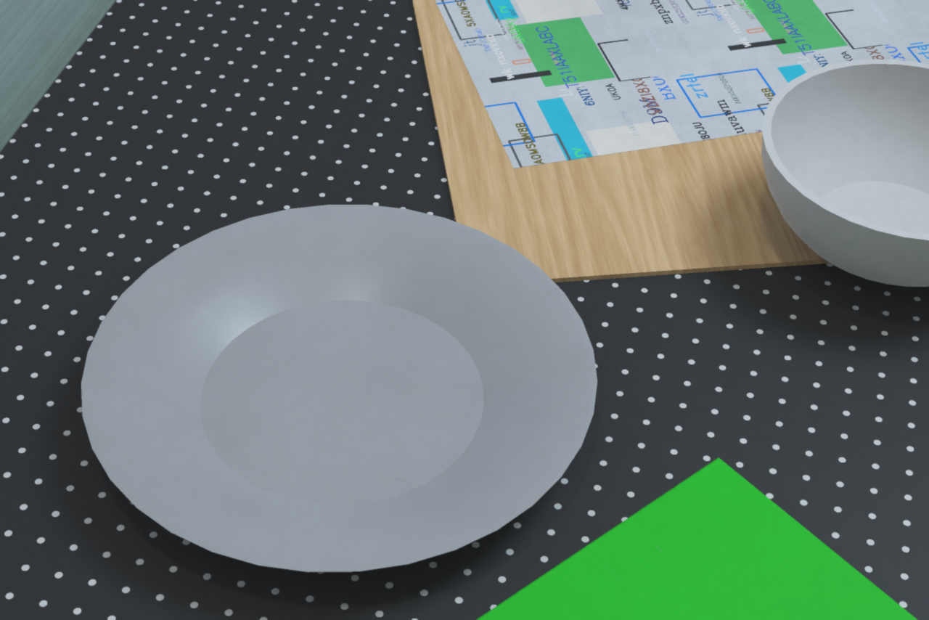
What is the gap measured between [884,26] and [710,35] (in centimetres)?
7.6

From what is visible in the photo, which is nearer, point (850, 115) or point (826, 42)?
point (850, 115)

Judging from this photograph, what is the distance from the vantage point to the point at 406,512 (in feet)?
1.495

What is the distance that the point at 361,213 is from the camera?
54.4 cm

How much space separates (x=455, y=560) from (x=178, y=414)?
99mm

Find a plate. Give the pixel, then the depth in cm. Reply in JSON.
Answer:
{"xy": [339, 388], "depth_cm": 50.0}

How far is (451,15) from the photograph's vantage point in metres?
0.668

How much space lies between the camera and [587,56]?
2.126 feet

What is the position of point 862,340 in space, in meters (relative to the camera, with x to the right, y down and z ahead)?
(0.135, 0.010, 0.530)

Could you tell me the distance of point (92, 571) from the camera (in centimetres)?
45.2

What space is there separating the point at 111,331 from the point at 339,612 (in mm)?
123

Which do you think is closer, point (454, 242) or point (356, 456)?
point (356, 456)

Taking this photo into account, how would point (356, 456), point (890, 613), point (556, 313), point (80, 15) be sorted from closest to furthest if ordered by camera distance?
1. point (890, 613)
2. point (356, 456)
3. point (556, 313)
4. point (80, 15)

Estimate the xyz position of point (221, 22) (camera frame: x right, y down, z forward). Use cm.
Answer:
(-10.3, -12.2, 66.4)

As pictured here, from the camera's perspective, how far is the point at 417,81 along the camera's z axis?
636 millimetres

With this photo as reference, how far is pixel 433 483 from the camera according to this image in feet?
1.542

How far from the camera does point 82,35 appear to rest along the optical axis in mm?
1030

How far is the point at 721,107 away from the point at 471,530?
252 mm
